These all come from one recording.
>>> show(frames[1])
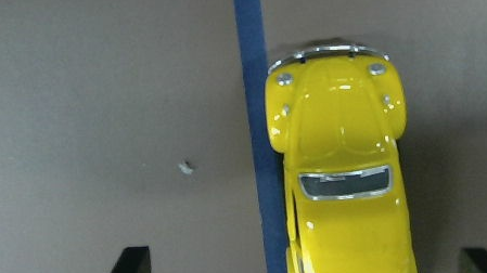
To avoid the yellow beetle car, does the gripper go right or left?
left

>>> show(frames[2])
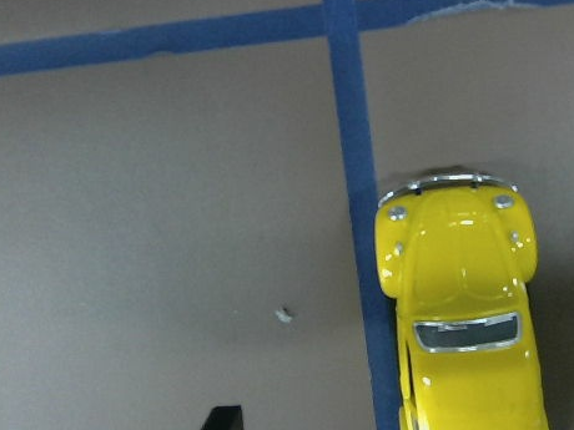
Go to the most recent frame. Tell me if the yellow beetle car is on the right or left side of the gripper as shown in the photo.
right

